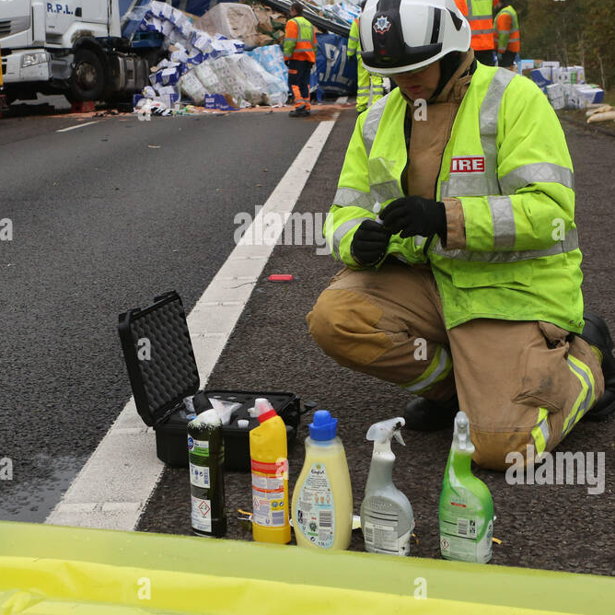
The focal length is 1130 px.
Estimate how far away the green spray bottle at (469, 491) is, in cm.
263.3
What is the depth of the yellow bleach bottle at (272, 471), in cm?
285.9
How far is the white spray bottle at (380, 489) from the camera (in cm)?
268.4
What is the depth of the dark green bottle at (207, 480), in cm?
286.1
